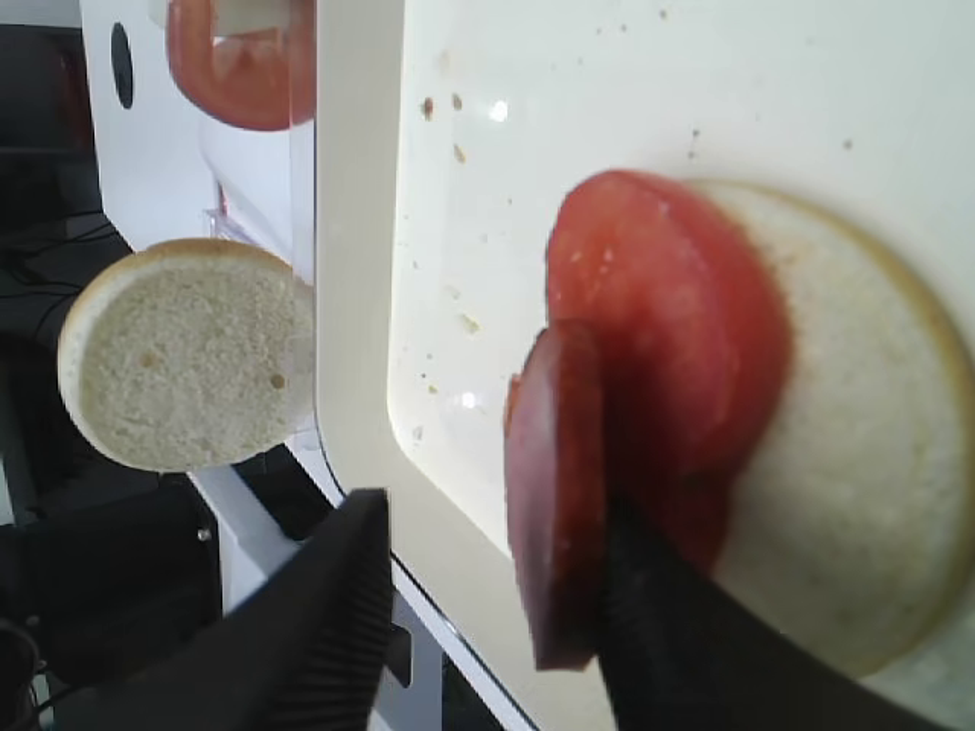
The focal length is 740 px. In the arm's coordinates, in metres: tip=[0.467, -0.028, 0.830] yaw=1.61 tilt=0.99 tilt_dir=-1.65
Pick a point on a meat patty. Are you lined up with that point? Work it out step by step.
Meat patty: pixel (556, 489)
Where the gripper would land if lowered vertically: (634, 497)
Error right in the picture ≈ 0.014 m (measured parallel to the ground, though from here the point appears left of the landing spot)
Error up in the picture ≈ 0.015 m
Picture right, in the arm's axes = (cos(yaw), sin(yaw)) = (cos(1.61), sin(1.61)) = (-0.039, 0.999)
Picture up, in the arm's axes = (-sin(yaw), cos(yaw)) = (-0.999, -0.039)
Move = error right · picture right + error up · picture up = 0.014 · (-0.039, 0.999) + 0.015 · (-0.999, -0.039) = (-0.016, 0.013) m
Goal = tip + move = (0.467, -0.028) + (-0.016, 0.013) = (0.451, -0.015) m
Length of the move = √((-0.016)² + 0.013²) = 0.021 m
Lined up (within 0.02 m)? 0.021 ≥ 0.02, so no
